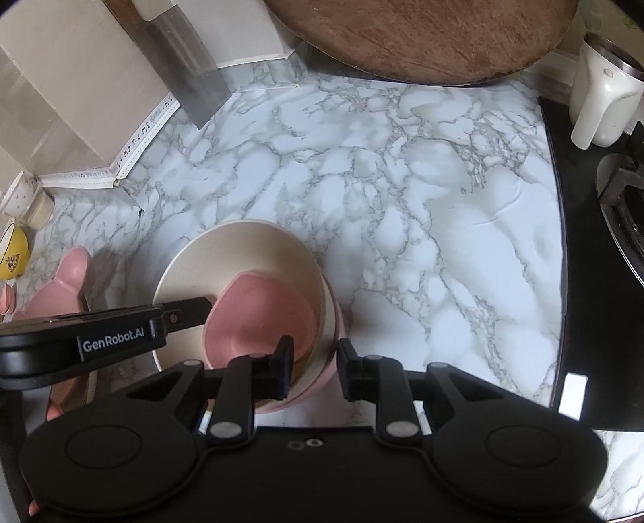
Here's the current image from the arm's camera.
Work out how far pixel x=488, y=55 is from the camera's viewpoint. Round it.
25 cm.
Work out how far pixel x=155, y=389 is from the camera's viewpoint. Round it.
7 cm.
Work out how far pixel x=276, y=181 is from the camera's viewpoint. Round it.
31 cm.
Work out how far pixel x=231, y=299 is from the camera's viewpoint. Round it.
18 cm.
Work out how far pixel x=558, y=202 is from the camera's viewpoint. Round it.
22 cm.
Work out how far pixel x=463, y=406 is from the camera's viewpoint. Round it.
6 cm.
